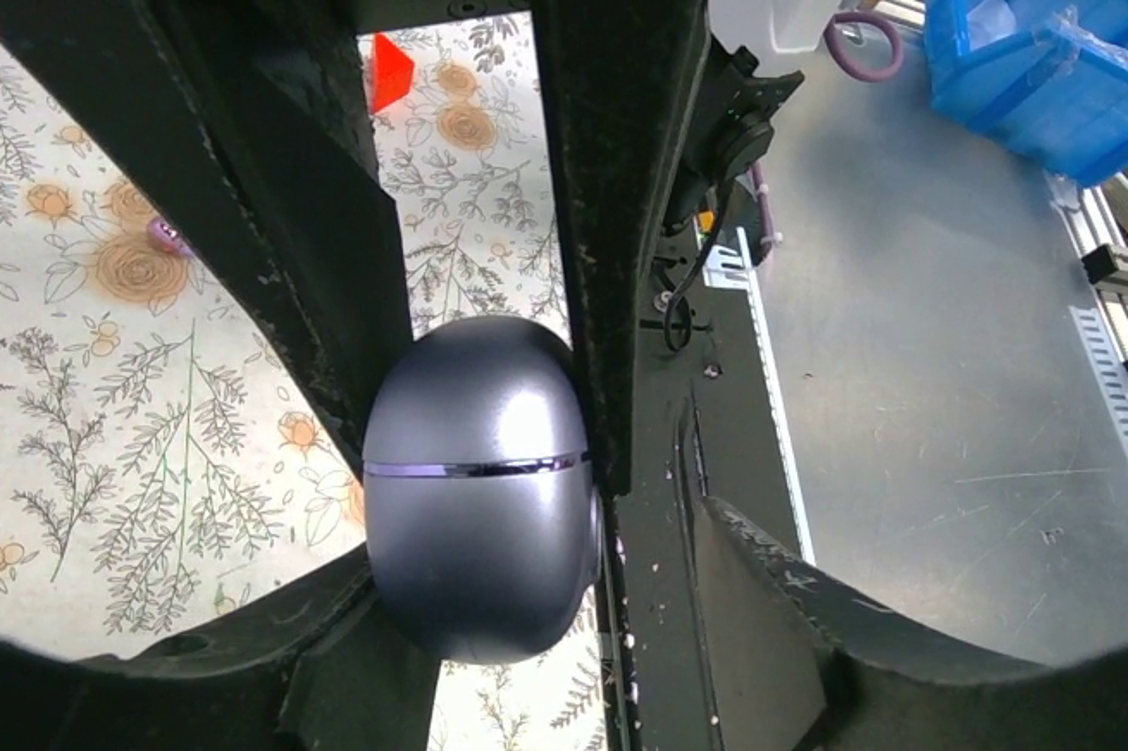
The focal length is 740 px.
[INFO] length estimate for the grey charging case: 4 cm
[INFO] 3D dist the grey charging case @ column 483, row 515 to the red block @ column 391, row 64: 45 cm
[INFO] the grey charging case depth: 8 cm
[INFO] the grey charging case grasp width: 3 cm
